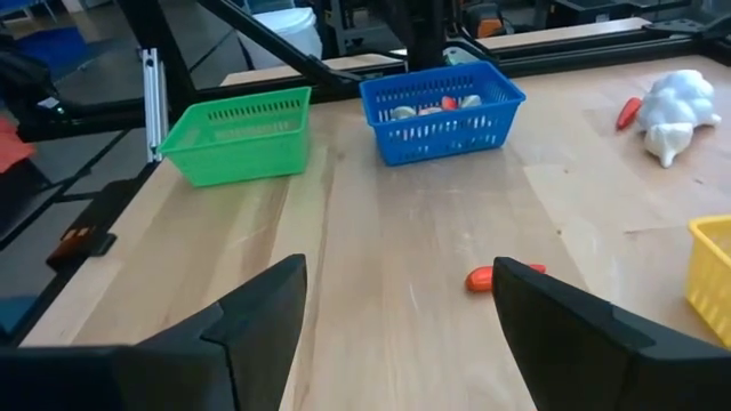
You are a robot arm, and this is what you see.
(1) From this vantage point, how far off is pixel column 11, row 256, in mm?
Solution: 1713 mm
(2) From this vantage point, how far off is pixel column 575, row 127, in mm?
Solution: 399 mm
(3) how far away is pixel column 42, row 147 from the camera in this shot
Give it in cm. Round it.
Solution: 227 cm
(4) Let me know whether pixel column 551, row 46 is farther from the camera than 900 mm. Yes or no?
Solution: No
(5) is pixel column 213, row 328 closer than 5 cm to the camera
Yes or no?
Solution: No
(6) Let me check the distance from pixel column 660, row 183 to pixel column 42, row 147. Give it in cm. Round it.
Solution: 301 cm
